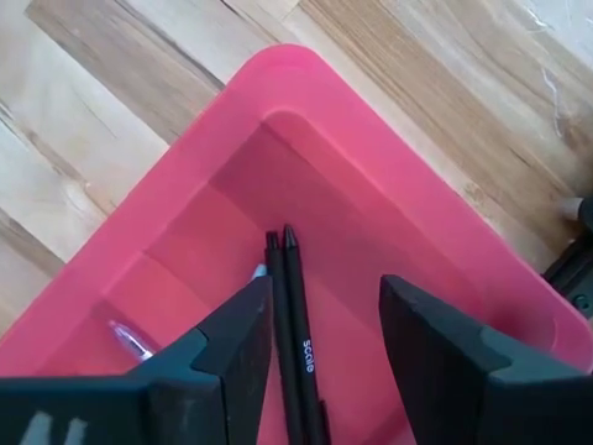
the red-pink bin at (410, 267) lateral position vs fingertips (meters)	right 0.055
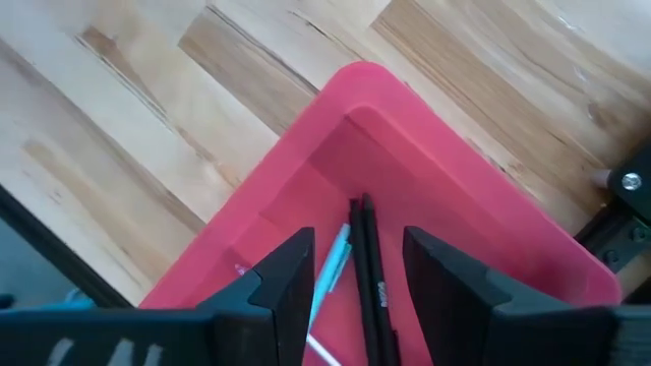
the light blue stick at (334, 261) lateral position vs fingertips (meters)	left 0.009
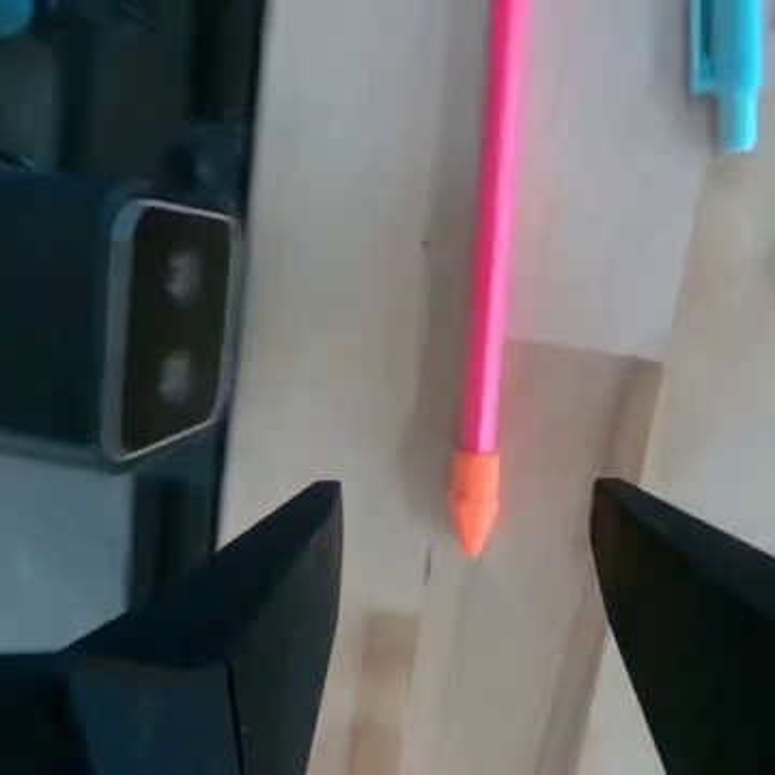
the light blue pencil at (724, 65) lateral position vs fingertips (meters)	right 0.051
